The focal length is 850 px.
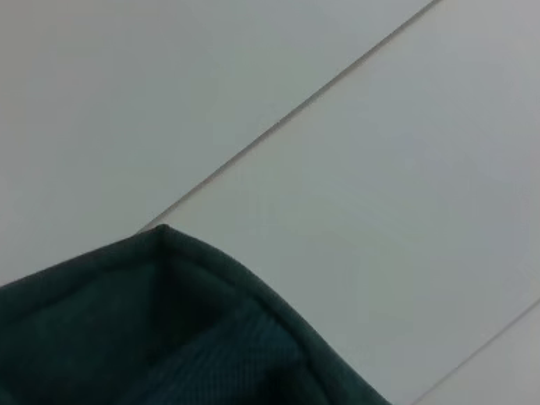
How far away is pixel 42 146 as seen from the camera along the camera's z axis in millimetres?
429

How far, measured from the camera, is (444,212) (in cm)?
63.4

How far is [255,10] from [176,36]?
0.047 metres

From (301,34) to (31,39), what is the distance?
152 millimetres

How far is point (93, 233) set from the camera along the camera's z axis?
1.561 ft

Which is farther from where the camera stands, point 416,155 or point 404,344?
point 404,344

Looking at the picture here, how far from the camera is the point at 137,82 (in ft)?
1.437

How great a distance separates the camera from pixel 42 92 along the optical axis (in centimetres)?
41.3

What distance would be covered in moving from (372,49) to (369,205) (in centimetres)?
12.0

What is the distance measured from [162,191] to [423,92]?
0.607ft

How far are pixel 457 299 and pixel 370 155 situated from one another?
20.6 cm

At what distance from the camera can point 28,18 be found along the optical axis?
0.391 meters

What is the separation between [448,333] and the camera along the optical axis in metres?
0.731

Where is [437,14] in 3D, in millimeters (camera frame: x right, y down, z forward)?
(100, -113, 523)

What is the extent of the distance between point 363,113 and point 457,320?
266mm

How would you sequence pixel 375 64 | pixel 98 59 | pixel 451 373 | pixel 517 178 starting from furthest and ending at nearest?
pixel 451 373 > pixel 517 178 > pixel 375 64 > pixel 98 59

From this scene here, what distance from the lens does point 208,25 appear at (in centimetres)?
44.2

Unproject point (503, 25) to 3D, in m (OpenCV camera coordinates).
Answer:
(0.148, -0.112, 0.557)

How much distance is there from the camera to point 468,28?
542 mm

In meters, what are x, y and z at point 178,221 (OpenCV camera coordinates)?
(-0.054, 0.012, 0.504)

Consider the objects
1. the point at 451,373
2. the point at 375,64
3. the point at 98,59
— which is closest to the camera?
the point at 98,59

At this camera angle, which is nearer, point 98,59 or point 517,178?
point 98,59
